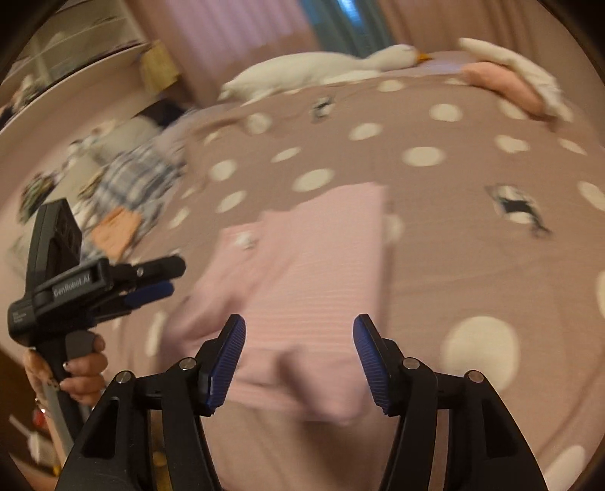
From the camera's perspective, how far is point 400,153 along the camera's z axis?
35.7 cm

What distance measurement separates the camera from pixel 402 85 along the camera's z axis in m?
0.441

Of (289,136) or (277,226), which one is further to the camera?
(289,136)

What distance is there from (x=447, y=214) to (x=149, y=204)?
940 mm

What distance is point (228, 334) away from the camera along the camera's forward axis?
0.320ft

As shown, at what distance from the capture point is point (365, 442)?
5.02 inches

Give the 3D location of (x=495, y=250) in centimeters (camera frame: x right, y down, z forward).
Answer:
(19.5, -1.0, 17.6)

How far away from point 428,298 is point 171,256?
215 millimetres

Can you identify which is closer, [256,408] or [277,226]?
[256,408]

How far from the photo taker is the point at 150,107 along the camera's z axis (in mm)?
1087

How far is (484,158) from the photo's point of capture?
26.2cm

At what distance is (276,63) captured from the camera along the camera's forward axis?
1.963 ft

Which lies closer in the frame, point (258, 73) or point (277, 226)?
point (277, 226)

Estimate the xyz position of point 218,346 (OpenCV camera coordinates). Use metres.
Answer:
(-0.035, 0.036, 0.088)

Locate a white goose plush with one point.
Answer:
(321, 68)

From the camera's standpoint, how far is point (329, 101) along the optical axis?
0.531m

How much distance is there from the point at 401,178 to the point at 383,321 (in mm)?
224

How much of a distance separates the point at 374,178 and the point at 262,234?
188 millimetres
